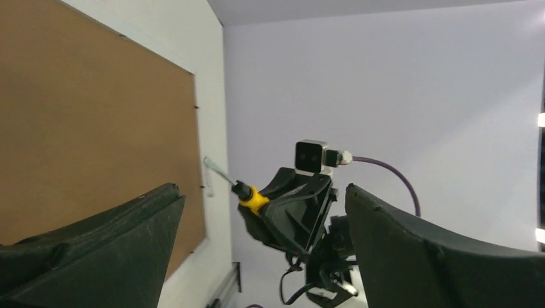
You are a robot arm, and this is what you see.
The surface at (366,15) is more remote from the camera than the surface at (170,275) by 396 millimetres.
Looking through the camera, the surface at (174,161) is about 423 millimetres away.
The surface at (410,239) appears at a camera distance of 78 millimetres.
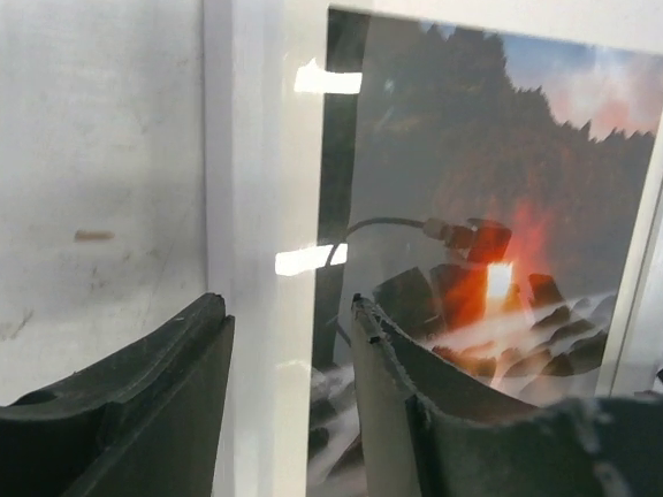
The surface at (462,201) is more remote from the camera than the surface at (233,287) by 57 millimetres.
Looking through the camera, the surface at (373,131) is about 214 millimetres away.
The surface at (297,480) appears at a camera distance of 250 millimetres.
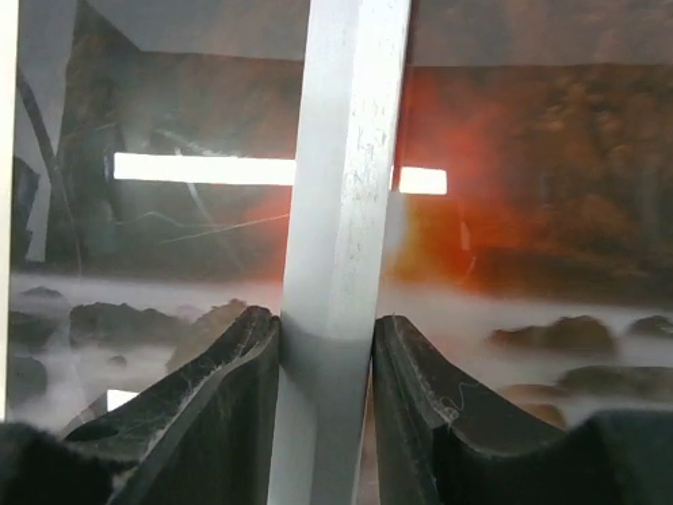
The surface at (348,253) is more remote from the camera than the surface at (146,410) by 52 millimetres.
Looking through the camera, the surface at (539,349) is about 185 millimetres away.
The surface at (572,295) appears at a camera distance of 183 millimetres.
